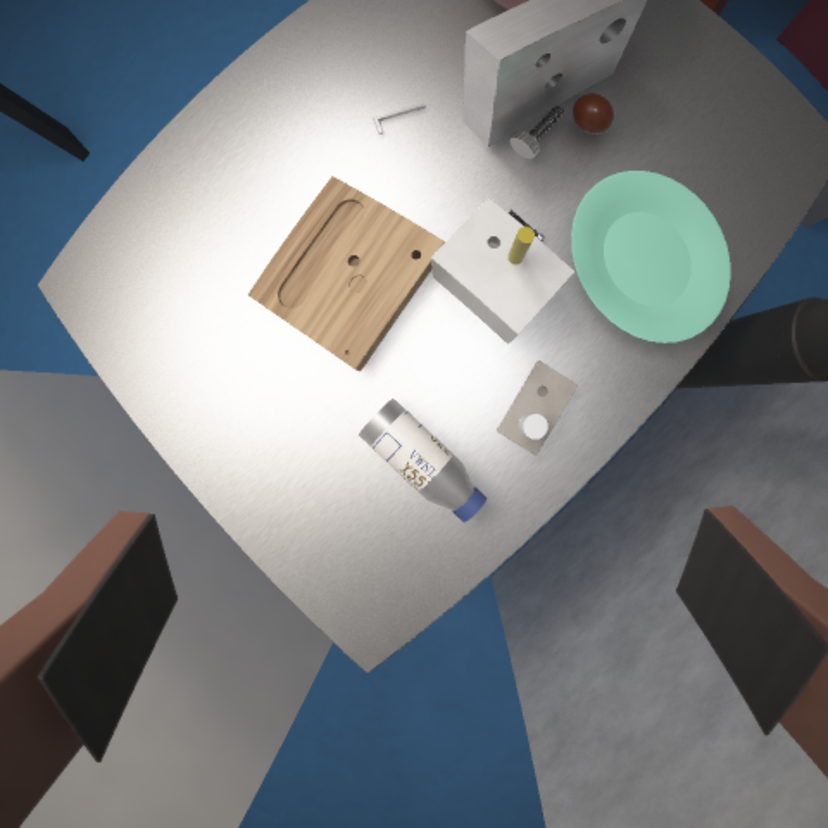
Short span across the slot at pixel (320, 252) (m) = 0.028
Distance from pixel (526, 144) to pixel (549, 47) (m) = 0.105
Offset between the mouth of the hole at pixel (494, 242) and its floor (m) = 0.016
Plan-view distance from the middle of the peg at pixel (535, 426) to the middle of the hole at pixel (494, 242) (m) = 0.151
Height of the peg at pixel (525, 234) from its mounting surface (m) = 0.055
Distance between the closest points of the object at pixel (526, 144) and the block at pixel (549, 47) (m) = 0.006
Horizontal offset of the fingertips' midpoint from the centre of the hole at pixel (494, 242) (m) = 0.163
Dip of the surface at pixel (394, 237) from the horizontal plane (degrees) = 0
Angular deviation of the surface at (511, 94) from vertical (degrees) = 0
